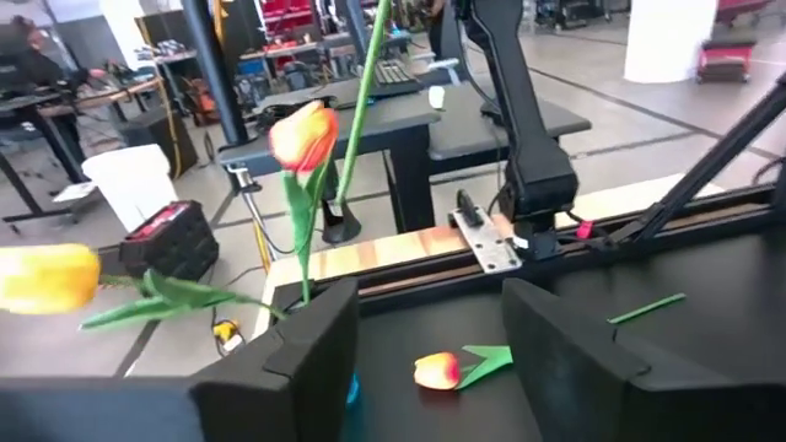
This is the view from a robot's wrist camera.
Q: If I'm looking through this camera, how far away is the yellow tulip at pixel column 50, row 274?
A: 0.192 m
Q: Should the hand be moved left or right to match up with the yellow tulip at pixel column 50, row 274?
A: Left
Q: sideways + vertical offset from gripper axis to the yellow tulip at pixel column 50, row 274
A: 0.179 m left; 0.033 m down
